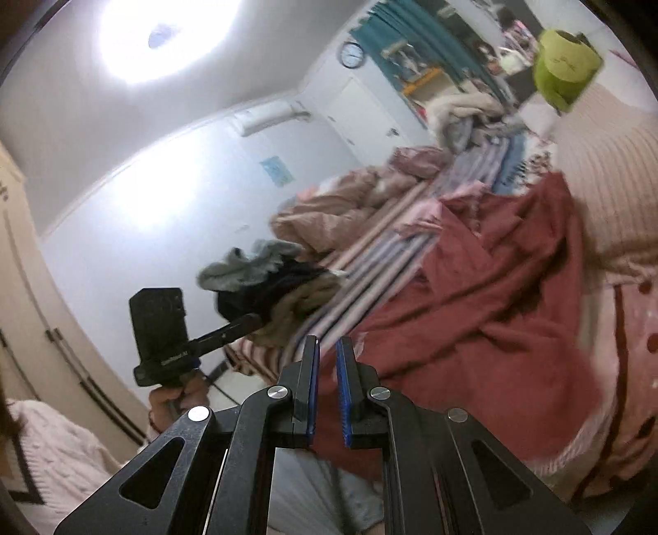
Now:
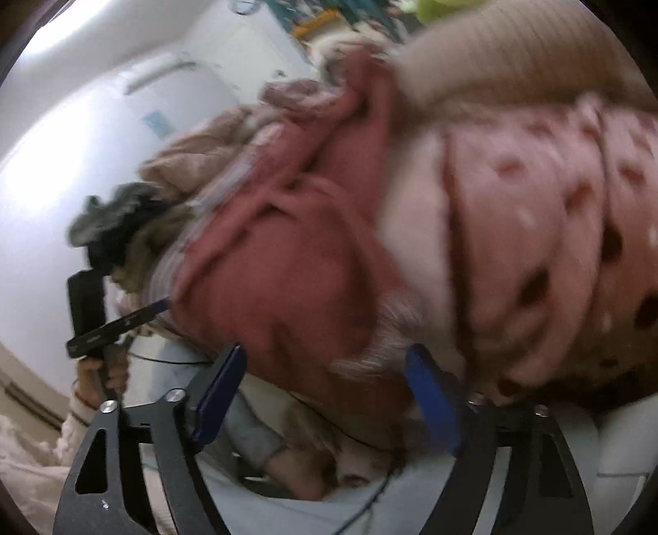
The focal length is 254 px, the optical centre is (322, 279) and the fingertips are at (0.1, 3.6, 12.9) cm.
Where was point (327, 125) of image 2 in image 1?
[537, 265]
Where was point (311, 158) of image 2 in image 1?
[522, 295]
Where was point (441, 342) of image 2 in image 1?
[593, 453]
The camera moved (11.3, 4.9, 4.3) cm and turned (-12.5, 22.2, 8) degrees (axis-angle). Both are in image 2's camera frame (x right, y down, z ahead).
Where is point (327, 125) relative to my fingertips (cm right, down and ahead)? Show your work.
Same point in image 1: (537, 265)
Lens distortion: too large to triangulate
Estimated depth ≈ 19.5 cm
Right of the camera ≈ 0.4 cm
Down from the camera ≈ -13.7 cm
Offset = (right, down, depth) - fingertips = (0.4, -13.7, 19.5) - (0.1, 3.6, 12.9) = (0.3, -17.3, 6.6) cm
If I closed now, would that point be between the fingertips? no
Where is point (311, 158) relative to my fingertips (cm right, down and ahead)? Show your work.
Same point in image 1: (522, 295)
Lens distortion: too large to triangulate
Estimated depth ≈ 20.0 cm
Right of the camera ≈ -1.0 cm
Down from the camera ≈ -10.4 cm
Offset = (right, down, depth) - fingertips = (-1.0, -10.4, 20.0) - (0.1, 3.6, 12.9) = (-1.1, -14.0, 7.1) cm
If I closed now, would that point be between the fingertips? no
